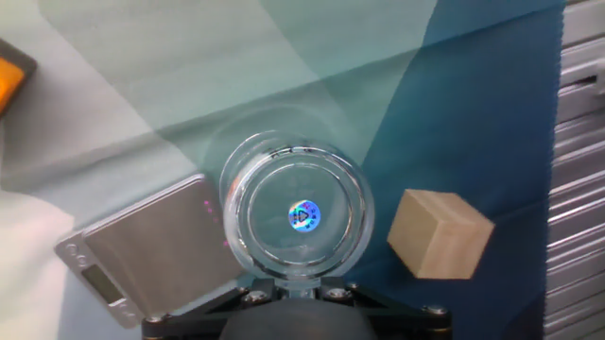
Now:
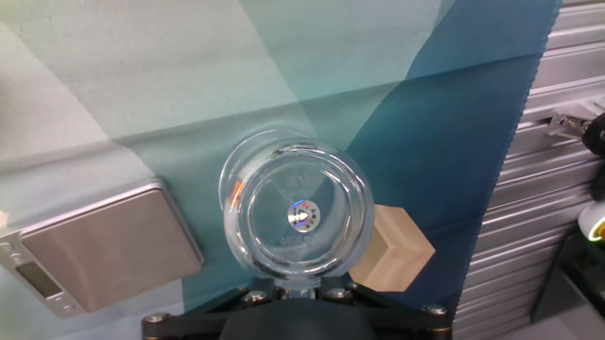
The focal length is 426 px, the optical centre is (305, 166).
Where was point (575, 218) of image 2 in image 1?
out of view
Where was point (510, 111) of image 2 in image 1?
[547, 73]
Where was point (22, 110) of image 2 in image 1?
[76, 111]
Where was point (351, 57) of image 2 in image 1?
[363, 30]
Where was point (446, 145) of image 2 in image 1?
[485, 116]
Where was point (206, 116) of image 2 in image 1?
[236, 104]
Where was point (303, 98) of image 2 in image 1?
[325, 77]
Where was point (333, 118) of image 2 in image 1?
[358, 95]
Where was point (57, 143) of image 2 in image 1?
[108, 140]
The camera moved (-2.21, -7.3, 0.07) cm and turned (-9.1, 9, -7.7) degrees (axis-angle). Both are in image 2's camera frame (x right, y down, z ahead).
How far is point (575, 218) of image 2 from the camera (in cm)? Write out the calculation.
Same point in image 1: out of view, so can't triangulate
Depth by eye: about 60.2 cm
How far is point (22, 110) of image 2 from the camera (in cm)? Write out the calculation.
Same point in image 1: (76, 111)
Lens distortion: small
Without the rotation = (76, 111) rotated by (9.1, -9, 7.7) degrees = (-15, -10)
Shift in y = -10 - 110 = -120 px
Pixels from centre = -10 - 166 = -176 px
Depth = (focal length * move down - pixels from centre * move ahead) / shift = (426 * (-7.3) - (-176) * 0.07) / (-120) = (-3109.8 - (-12.32)) / (-120) = -3097.48 / (-120) = 25.8 cm
